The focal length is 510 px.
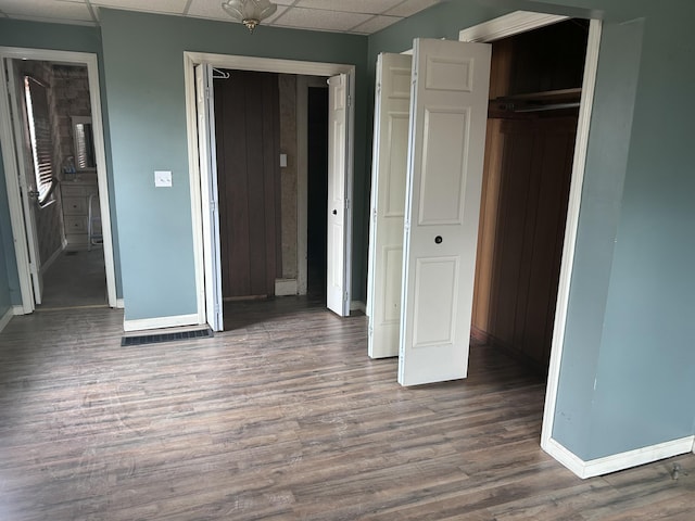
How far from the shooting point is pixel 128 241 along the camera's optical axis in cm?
420

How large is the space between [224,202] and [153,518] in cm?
341

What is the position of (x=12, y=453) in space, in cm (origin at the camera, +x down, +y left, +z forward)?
(100, 175, 264)

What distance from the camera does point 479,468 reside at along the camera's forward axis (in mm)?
2611

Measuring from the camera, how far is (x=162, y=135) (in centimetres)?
412

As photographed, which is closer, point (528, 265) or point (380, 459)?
point (380, 459)

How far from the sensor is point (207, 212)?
4227 mm

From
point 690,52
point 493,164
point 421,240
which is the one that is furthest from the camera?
point 493,164

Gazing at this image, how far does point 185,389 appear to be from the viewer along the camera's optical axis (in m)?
3.38

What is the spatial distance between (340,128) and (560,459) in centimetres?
319

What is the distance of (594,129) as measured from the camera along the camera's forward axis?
2.33m

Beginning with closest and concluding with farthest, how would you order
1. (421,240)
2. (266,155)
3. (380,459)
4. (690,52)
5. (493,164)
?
(690,52) → (380,459) → (421,240) → (493,164) → (266,155)

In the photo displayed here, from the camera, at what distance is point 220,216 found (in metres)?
5.16

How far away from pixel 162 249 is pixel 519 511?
131 inches

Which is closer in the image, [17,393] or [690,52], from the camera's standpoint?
[690,52]

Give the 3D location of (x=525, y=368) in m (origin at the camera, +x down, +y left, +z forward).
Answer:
(0.81, -1.32, 3.78)

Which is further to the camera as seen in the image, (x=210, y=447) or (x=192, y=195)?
(x=192, y=195)

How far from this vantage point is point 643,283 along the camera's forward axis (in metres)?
2.40

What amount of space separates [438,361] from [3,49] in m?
4.42

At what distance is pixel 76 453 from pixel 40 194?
4.91m

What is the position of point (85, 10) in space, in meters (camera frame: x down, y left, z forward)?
(-1.92, 2.02, 3.89)

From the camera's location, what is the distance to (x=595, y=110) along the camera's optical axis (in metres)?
2.32

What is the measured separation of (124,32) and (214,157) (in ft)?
3.72
